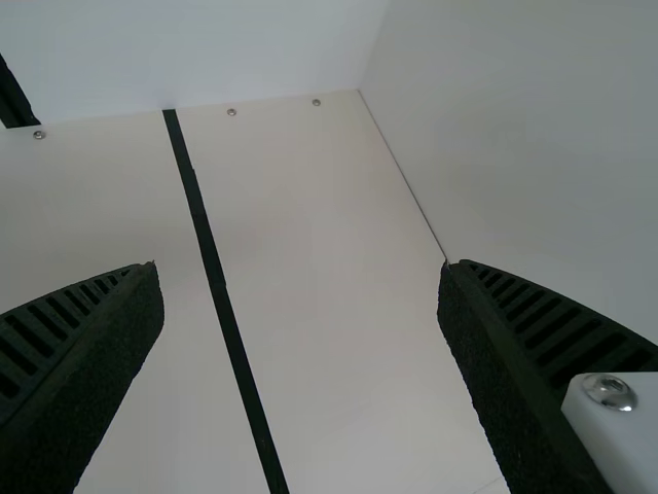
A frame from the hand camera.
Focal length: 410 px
Operator: Along the viewing direction, how far away is point 188,379, in centimeters? A rough figure will do. Write numbers in words.
Robot: forty-three centimetres
Operator: Order point 334,255 and point 321,378 by distance to the camera: which is closest?
Robot: point 321,378
Operator: Say the depth of point 400,134. Give it in centimeters. A rough figure will do. Write numbers in words.
Robot: sixty-two centimetres
Operator: Taking depth into account, what's the distance between point 375,354 and point 400,134, in centimeters? A rough figure will do. Write numbers in words.
Robot: thirty-three centimetres
Operator: What's the distance to point 394,298 from the camera position, in centimeters? A rough figure will do. Write numbers in words.
Robot: fifty-three centimetres
Operator: Looking at this photo, what's the depth of point 375,354, in centimeters? A rough figure will do. Write numbers in words.
Robot: forty-nine centimetres
